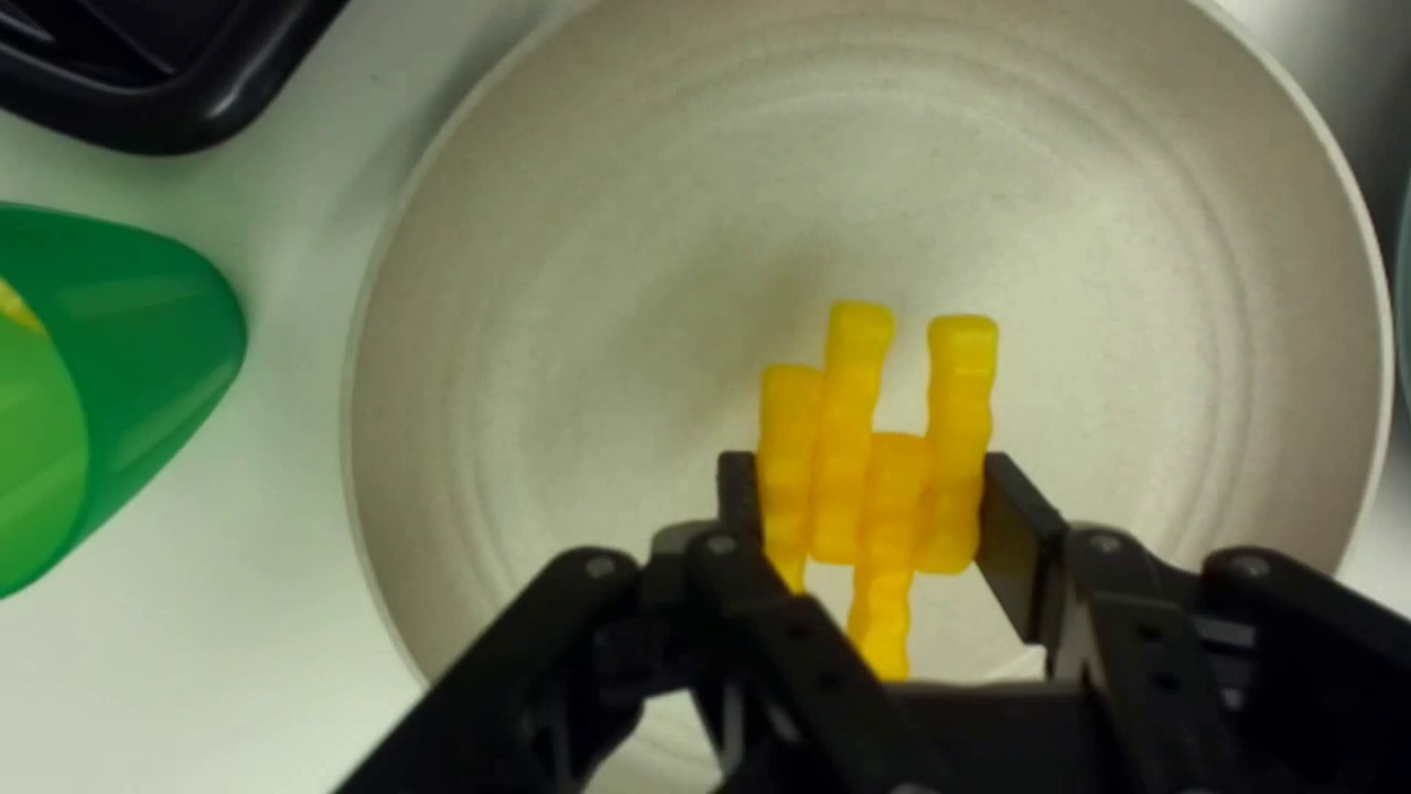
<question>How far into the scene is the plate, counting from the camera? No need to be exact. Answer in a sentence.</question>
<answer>The plate sits about 21 cm away.</answer>
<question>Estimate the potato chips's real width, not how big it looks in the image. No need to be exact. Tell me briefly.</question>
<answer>Probably around 1 cm.</answer>
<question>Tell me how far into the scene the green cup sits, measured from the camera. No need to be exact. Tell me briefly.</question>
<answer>About 17 cm from the camera.</answer>
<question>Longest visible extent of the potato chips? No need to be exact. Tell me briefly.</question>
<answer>5 cm, roughly.</answer>
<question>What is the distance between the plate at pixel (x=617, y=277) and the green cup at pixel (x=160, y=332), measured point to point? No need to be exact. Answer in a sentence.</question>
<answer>It comes to 10 cm.</answer>
